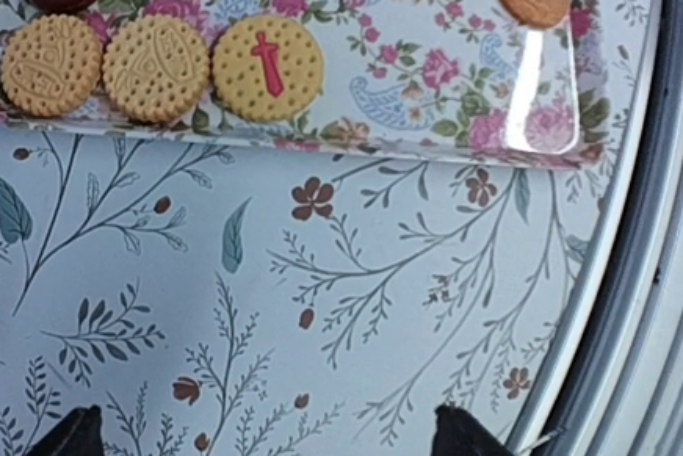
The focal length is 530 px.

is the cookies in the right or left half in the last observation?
left

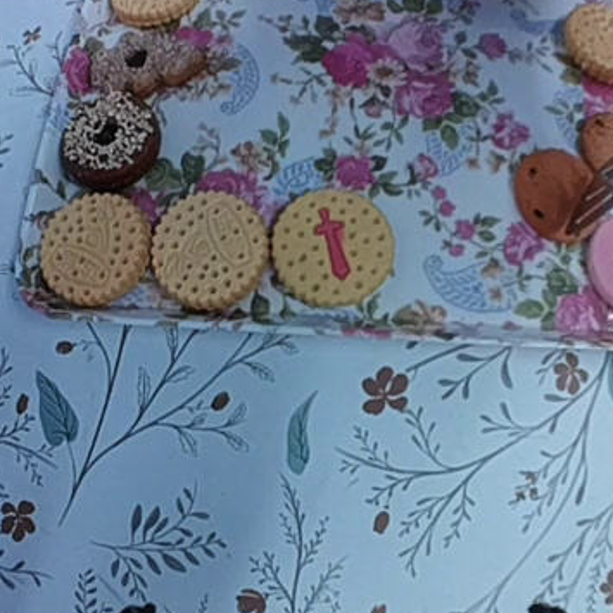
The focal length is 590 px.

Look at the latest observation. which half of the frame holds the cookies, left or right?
left

